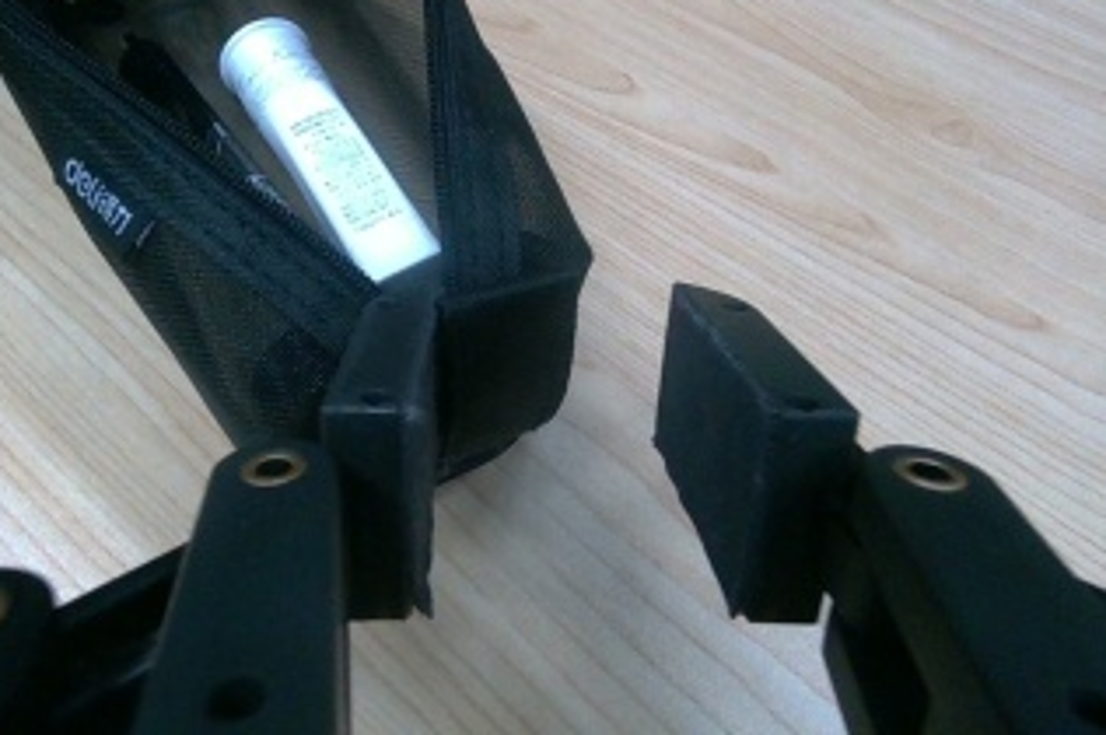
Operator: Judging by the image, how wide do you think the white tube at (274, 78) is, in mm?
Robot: 20
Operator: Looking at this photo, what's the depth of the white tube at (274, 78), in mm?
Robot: 200
